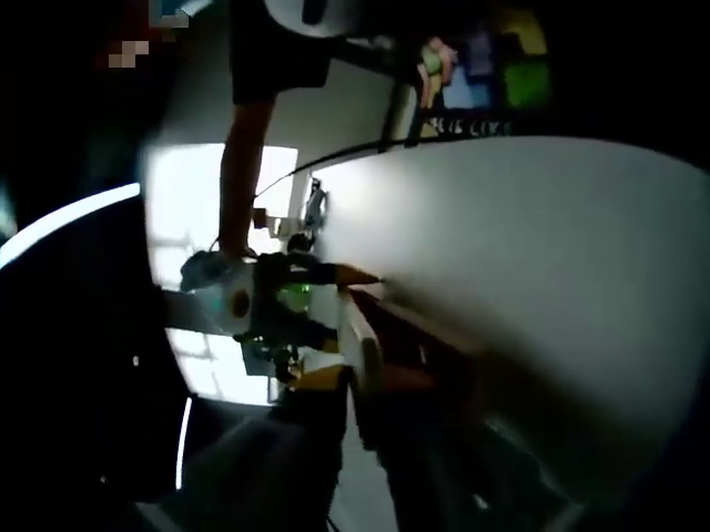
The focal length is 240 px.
- Between pixel (503,257) and pixel (384,136), which is nearer the lens?
= pixel (503,257)
- If I'm looking through this camera, how far away is pixel (279,108), in metres?
= 1.77
- Tell me the distance from the camera to pixel (235,397). I need it in metres.
= 2.96
- Could you figure out which of pixel (363,112) and pixel (419,103) is farther away?
= pixel (363,112)
